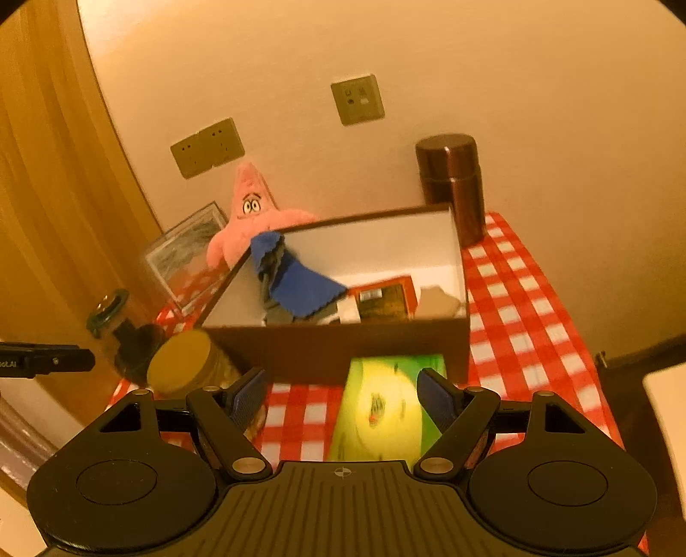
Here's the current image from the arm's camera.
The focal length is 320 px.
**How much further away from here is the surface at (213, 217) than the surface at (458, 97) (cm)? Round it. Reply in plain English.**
The range offset of the surface at (213, 217) beyond the surface at (458, 97) is 17cm.

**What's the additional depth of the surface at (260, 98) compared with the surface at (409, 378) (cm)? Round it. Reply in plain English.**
The camera's distance to the surface at (260, 98) is greater than its distance to the surface at (409, 378) by 24cm.

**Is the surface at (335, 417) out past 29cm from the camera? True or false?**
True.

